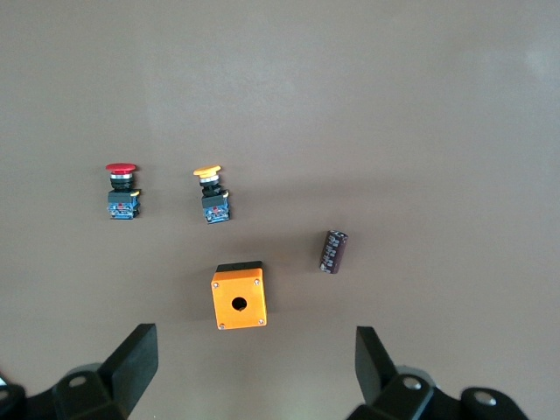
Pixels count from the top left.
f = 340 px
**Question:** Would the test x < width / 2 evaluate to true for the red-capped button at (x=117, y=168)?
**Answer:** yes

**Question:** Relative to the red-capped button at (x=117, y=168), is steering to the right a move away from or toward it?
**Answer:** away from

